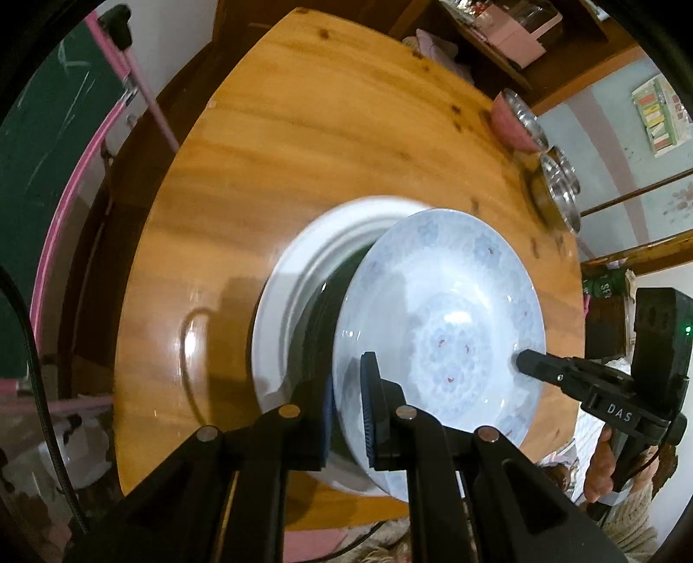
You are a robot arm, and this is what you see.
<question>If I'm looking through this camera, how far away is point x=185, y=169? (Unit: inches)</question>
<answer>6.1in.</answer>
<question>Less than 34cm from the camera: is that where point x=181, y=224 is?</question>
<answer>Yes.</answer>
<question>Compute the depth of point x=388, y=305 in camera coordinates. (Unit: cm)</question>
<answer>14.0cm.</answer>
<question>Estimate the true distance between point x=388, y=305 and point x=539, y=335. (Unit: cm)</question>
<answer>13.0cm.</answer>
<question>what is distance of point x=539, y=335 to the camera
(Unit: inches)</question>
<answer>6.4in.</answer>
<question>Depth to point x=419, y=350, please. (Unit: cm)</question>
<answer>14.6cm.</answer>
